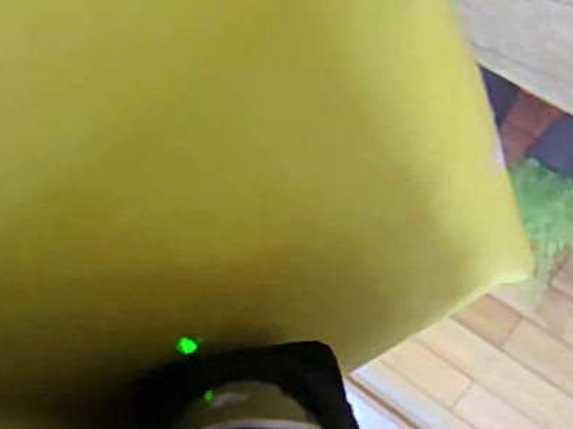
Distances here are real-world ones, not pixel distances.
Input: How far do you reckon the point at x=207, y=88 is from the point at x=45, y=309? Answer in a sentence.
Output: The distance is about 2.9 cm.
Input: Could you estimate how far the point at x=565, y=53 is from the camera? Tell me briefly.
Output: About 40.3 cm from the camera.
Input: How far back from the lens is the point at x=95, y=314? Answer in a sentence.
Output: That's 8.4 cm.
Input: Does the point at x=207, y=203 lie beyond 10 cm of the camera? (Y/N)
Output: N
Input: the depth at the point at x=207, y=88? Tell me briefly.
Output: 7.5 cm.
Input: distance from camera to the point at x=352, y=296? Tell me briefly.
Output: Estimated at 9.9 cm.
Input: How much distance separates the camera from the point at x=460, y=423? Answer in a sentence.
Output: I'd estimate 56.2 cm.
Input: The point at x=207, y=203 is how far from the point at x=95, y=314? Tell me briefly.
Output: Straight line: 1.7 cm.
